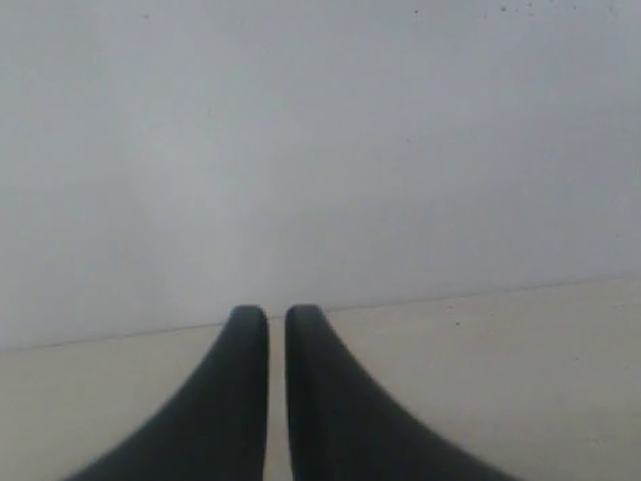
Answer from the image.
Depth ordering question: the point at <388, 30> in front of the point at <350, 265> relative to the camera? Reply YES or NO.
YES
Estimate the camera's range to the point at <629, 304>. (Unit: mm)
664 millimeters
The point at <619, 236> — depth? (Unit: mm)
677 millimeters
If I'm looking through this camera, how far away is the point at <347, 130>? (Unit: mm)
620 millimeters
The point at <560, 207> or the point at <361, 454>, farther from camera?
The point at <560, 207>
